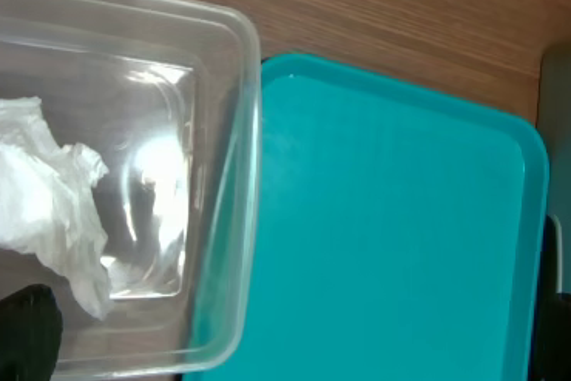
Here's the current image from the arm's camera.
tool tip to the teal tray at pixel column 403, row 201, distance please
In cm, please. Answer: Looks like 33.4 cm.
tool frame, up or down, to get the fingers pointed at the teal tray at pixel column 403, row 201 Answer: Move the gripper down.
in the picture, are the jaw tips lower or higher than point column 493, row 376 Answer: In the picture, the jaw tips appear higher than point column 493, row 376.
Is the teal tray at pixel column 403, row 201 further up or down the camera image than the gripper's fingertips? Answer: In the camera image, the teal tray at pixel column 403, row 201 appears further up.
